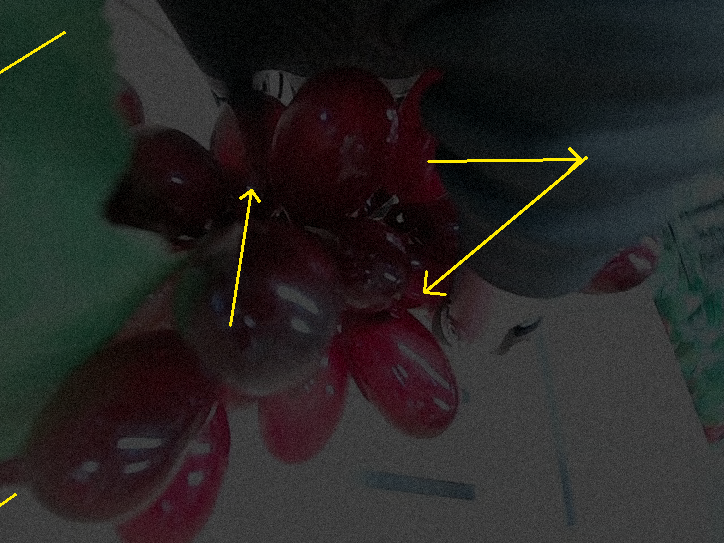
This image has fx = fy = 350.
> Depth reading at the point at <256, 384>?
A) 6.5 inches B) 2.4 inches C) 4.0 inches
B) 2.4 inches
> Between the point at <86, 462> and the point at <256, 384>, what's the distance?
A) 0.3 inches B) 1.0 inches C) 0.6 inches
B) 1.0 inches
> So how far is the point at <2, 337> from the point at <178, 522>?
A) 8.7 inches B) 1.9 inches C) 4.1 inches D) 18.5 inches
B) 1.9 inches
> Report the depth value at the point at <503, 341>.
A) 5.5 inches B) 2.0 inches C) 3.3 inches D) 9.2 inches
C) 3.3 inches
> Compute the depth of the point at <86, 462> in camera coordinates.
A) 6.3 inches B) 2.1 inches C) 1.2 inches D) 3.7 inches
B) 2.1 inches
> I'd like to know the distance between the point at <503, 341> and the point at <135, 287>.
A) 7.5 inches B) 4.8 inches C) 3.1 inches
C) 3.1 inches
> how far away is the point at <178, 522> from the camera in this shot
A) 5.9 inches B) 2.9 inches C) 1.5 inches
B) 2.9 inches
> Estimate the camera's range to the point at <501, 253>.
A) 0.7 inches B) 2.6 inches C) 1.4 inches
B) 2.6 inches
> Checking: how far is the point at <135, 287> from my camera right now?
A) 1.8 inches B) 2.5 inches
B) 2.5 inches
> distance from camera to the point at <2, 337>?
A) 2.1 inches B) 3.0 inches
A) 2.1 inches
